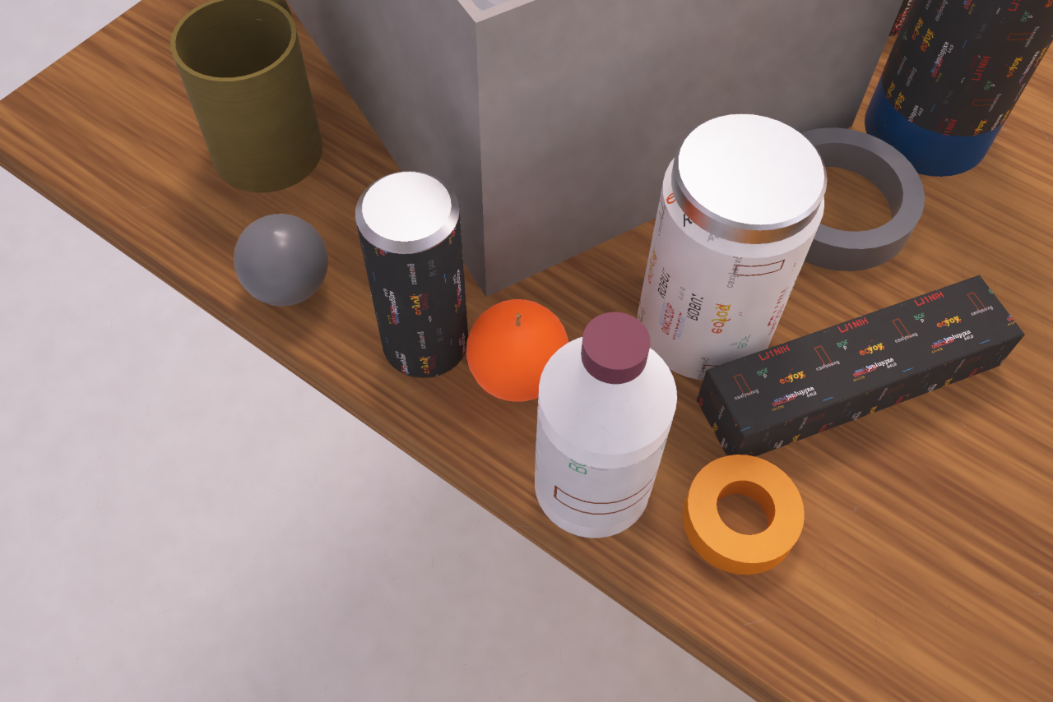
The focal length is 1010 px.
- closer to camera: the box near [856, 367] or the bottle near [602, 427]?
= bottle
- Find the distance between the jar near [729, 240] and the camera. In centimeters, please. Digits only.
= 49.8
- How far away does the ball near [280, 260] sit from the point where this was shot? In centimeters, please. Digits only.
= 59.5
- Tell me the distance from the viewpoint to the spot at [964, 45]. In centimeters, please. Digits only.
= 61.0
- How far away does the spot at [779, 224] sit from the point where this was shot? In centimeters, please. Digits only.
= 48.9
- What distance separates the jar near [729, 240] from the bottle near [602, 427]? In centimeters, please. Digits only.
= 11.6
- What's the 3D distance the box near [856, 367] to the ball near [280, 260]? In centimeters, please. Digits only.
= 34.0
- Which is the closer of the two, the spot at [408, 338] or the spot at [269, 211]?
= spot at [408, 338]
